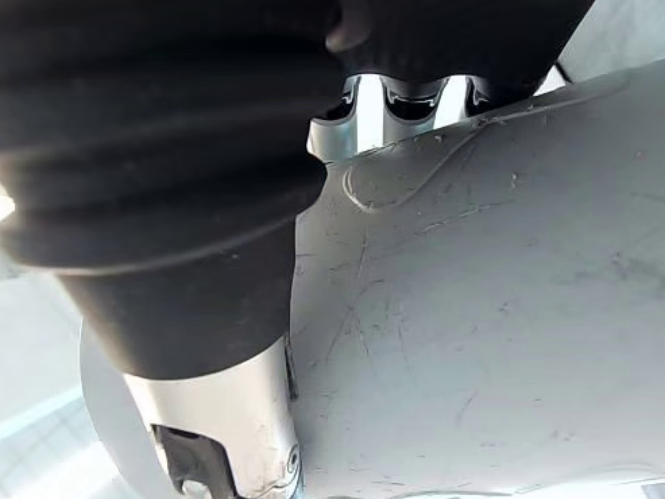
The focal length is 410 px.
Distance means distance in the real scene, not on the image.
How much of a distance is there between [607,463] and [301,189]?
0.083 m

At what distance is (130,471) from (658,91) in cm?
15.8

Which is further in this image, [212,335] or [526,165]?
[526,165]

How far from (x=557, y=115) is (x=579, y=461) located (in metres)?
0.072

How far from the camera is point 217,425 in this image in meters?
0.071

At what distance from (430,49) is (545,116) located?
0.028 metres

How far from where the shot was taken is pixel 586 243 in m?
0.075

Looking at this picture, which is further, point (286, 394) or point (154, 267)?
point (286, 394)

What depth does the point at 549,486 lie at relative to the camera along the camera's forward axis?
8.2 cm

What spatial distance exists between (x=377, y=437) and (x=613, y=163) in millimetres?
73

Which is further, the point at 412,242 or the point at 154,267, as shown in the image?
the point at 412,242

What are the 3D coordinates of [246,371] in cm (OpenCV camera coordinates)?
(-1.4, 2.0, 6.8)

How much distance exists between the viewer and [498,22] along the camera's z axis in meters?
0.071

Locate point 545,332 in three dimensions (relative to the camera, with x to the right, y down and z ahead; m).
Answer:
(0.042, 0.016, 0.076)

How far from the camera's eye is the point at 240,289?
0.059 m

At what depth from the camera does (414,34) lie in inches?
2.89

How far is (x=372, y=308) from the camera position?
0.282 feet

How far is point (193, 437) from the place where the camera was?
72mm

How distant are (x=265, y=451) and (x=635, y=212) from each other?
3.24 inches

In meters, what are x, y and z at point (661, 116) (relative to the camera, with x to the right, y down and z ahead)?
(0.061, -0.025, 0.074)

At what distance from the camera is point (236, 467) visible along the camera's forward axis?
7.6 cm
